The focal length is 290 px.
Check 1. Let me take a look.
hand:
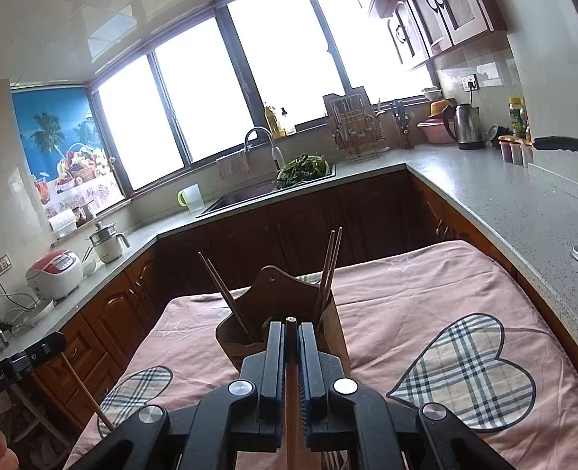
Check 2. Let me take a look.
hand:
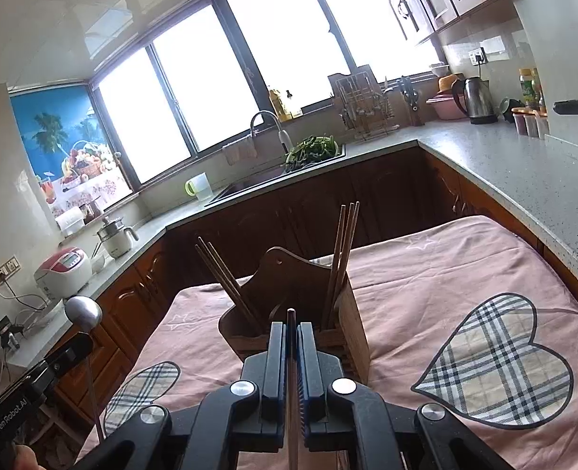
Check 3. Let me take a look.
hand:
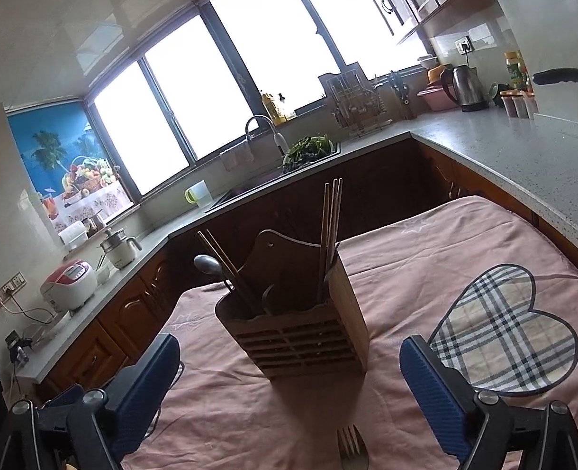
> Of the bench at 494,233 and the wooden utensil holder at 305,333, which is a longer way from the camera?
the bench
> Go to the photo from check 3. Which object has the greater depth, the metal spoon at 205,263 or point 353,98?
point 353,98
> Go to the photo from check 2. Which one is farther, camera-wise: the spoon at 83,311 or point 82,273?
point 82,273
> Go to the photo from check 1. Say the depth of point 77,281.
116 cm
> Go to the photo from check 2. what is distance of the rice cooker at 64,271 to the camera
104 cm
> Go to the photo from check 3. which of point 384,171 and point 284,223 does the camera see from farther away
point 284,223
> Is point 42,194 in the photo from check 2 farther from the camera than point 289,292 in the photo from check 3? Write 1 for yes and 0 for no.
1
